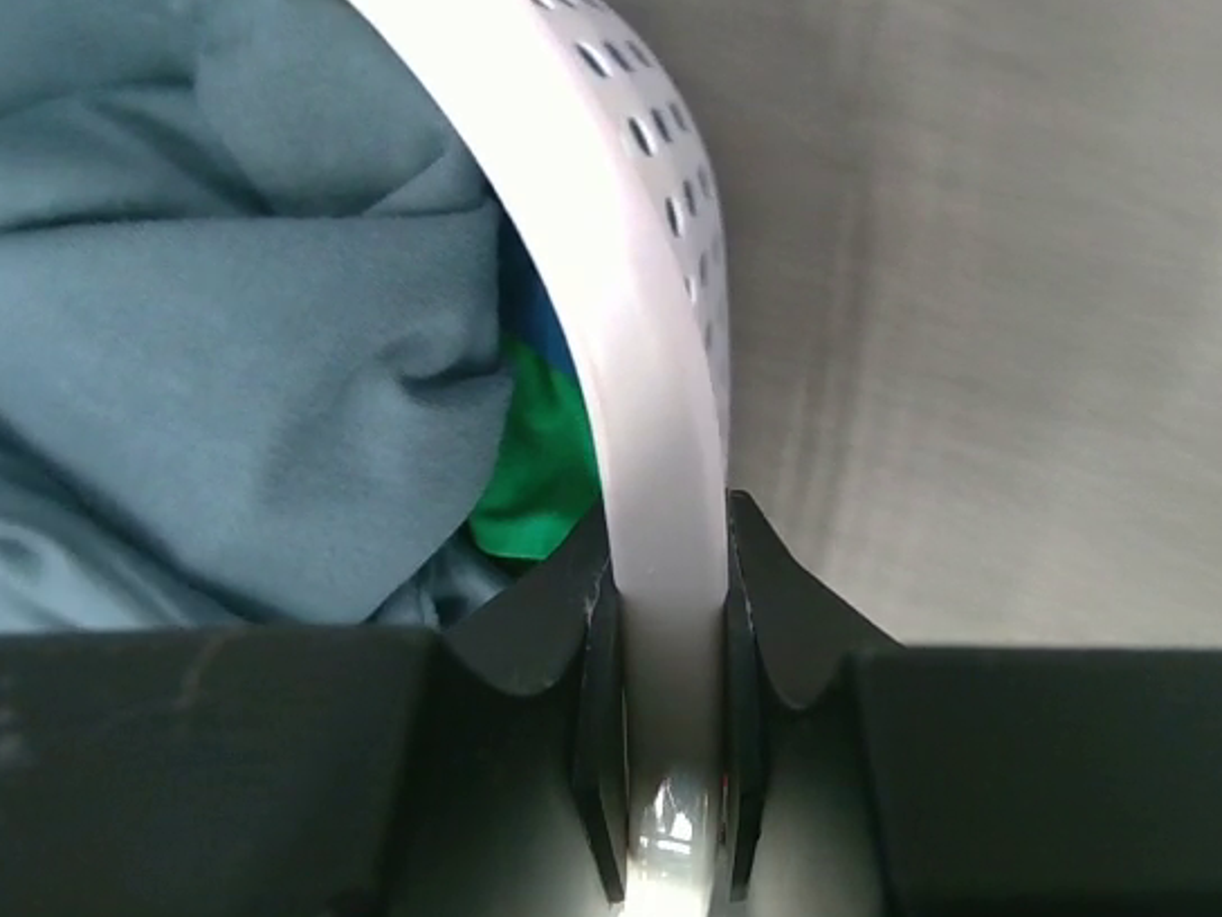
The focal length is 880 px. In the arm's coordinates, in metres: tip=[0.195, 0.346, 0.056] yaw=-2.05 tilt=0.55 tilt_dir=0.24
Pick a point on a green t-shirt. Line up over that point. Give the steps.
Green t-shirt: pixel (535, 466)
Where the gripper would land: (752, 416)
Gap right in the picture: about -0.021 m
Gap up in the picture: about 0.010 m (as if seen from straight overhead; perspective puts the point's pixel below the landing spot)
Picture right, in the arm's axes = (cos(yaw), sin(yaw)) = (cos(-2.05), sin(-2.05)) = (-0.461, -0.887)
Picture up, in the arm's axes = (-sin(yaw), cos(yaw)) = (0.887, -0.461)
Move = gap right * picture right + gap up * picture up = -0.021 * (-0.461, -0.887) + 0.010 * (0.887, -0.461) = (0.019, 0.014) m
Target = tip + move = (0.195, 0.346) + (0.019, 0.014) = (0.214, 0.360) m
Distance to move = sqrt(0.019^2 + 0.014^2) = 0.024 m
Lined up already (within 0.02 m)? 0.024 >= 0.02, so no
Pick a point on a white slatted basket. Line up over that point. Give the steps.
White slatted basket: pixel (625, 207)
Where the gripper would land: (752, 416)
Gap right in the picture: about 0.015 m (as if seen from straight overhead; perspective puts the point's pixel left of the landing spot)
Gap up in the picture: about 0.065 m
Picture right, in the arm's axes = (cos(yaw), sin(yaw)) = (cos(-2.05), sin(-2.05)) = (-0.461, -0.887)
Picture up, in the arm's axes = (-sin(yaw), cos(yaw)) = (0.887, -0.461)
Move = gap right * picture right + gap up * picture up = 0.015 * (-0.461, -0.887) + 0.065 * (0.887, -0.461) = (0.051, -0.043) m
Target = tip + move = (0.195, 0.346) + (0.051, -0.043) = (0.246, 0.303) m
Distance to move = sqrt(0.051^2 + (-0.043)^2) = 0.067 m
Lined up already (within 0.02 m)? 0.067 >= 0.02, so no
